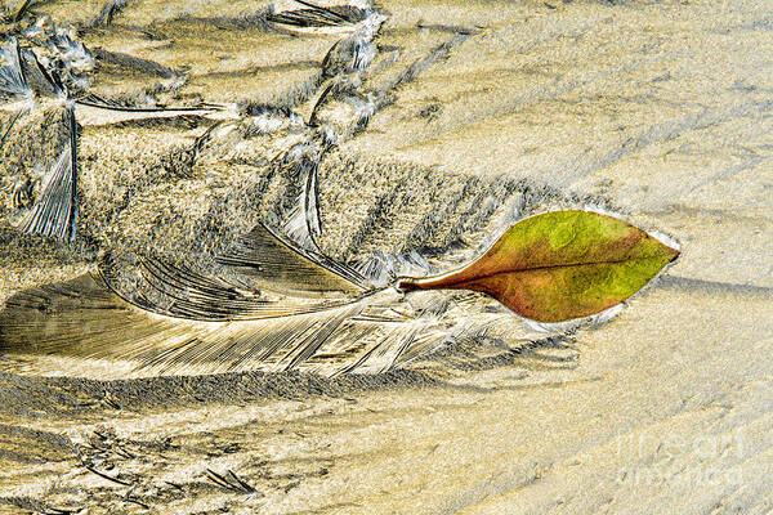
How much jaw opening does the green part of leaf require?
(A) 1.1 inches (B) 0.7 inches
Answer: A
Please tell me how long the green part of leaf is.
(A) 1.4 inches (B) 5.9 inches (C) 2.9 inches
Answer: C
